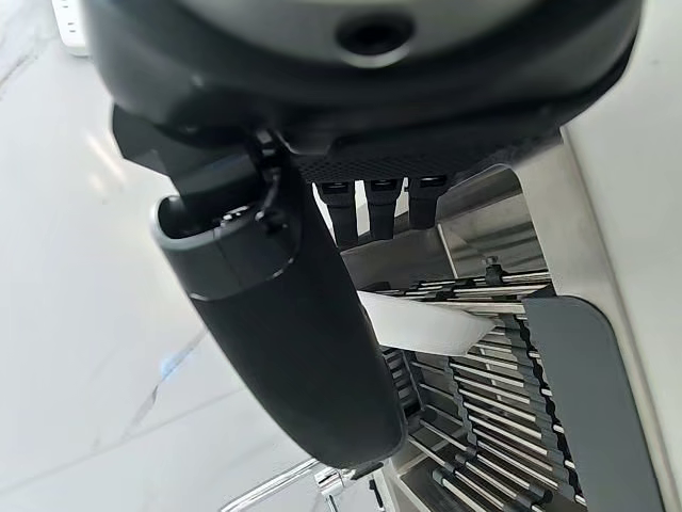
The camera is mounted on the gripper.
the surface at <112, 320> observed depth: 42 cm
further back: the surface at <478, 377> or the surface at <152, 308>: the surface at <152, 308>
camera range to the surface at <118, 310>: 42 cm
range to the surface at <469, 477>: 32 cm
